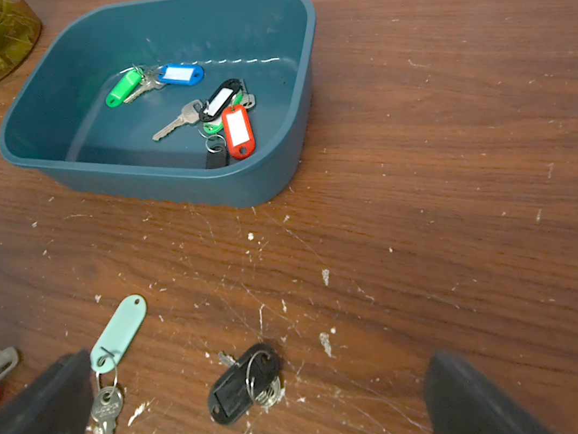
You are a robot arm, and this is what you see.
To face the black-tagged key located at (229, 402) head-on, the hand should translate 0.7cm to the left and 12.0cm down.
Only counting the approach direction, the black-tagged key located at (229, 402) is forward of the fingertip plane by 6.9cm.
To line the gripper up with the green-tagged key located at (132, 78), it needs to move 11.6cm to the left.
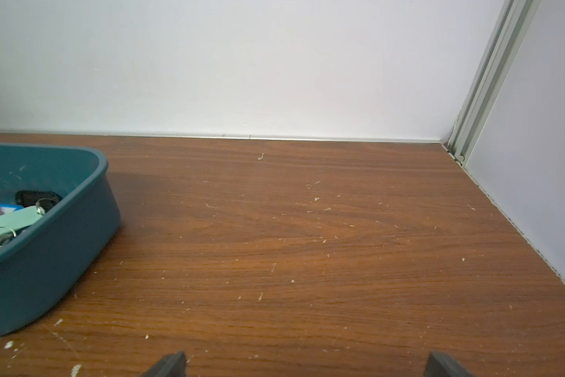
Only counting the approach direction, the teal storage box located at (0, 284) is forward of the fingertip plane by 7.0cm.
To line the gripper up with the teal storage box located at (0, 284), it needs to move 19.2cm to the left.
